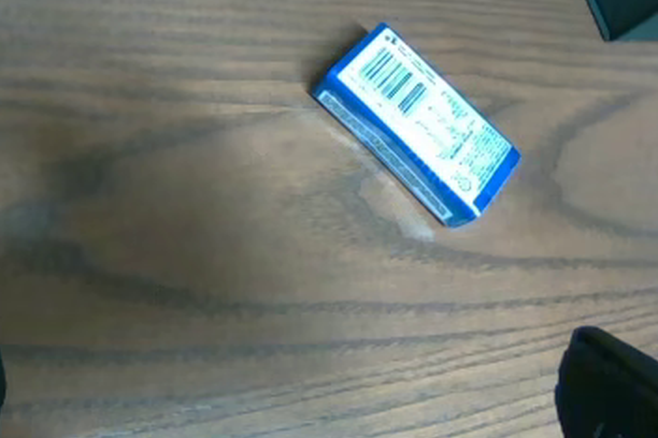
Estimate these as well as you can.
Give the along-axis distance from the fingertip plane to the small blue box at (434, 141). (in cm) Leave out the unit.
13.1
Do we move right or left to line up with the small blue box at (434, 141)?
right
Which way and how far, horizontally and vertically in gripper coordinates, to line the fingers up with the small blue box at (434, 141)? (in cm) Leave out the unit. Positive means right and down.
5.9, 2.6
